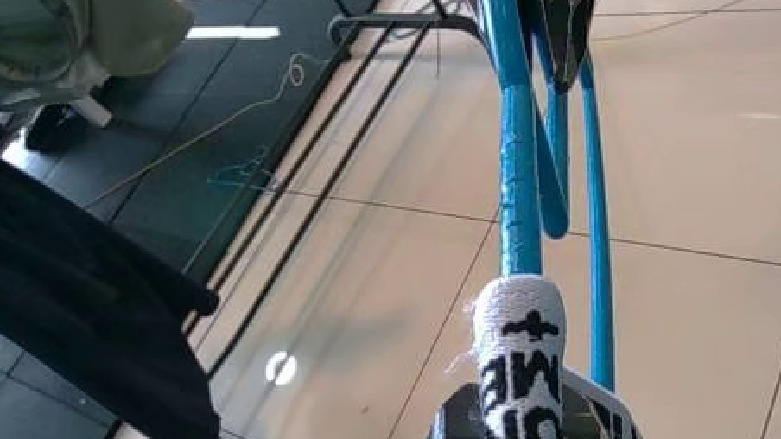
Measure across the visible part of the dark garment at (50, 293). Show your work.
Physical size ≈ 18.9 cm
Edge pixels: (18, 343), (98, 222)
Size in the image = √((98 - 18)² + (343 - 222)²) = 145 px
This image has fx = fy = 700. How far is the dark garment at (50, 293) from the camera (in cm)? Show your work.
Distance from the camera = focal length · physical size / size in the image = 700 · 18.9 / 145 = 91.2 cm
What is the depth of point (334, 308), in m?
1.344
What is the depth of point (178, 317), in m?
1.015
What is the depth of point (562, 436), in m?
0.079
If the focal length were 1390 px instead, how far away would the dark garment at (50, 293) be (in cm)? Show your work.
Distance from the camera = focal length · physical size / size in the image = 1390 · 18.9 / 145 = 181.2 cm
